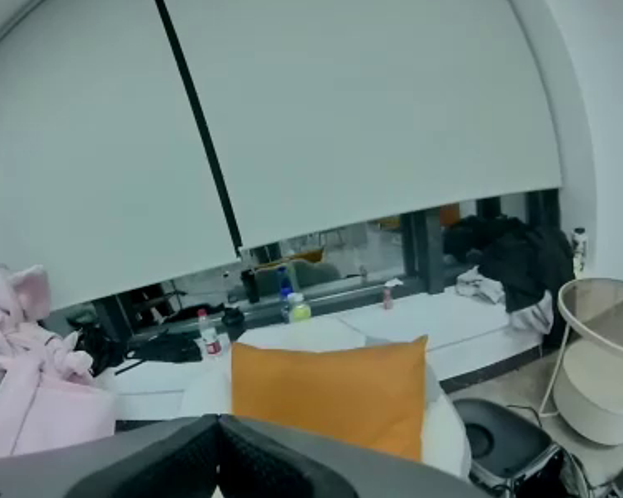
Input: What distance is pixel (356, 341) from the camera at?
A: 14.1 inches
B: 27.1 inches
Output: B
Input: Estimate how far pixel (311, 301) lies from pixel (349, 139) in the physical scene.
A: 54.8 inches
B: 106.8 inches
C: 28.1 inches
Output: C
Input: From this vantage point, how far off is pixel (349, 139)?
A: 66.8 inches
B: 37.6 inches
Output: B
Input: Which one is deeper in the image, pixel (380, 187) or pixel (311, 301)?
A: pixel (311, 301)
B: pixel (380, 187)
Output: A
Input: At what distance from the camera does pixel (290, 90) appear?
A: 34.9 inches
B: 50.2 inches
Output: A
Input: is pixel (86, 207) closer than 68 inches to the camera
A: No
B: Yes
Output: B
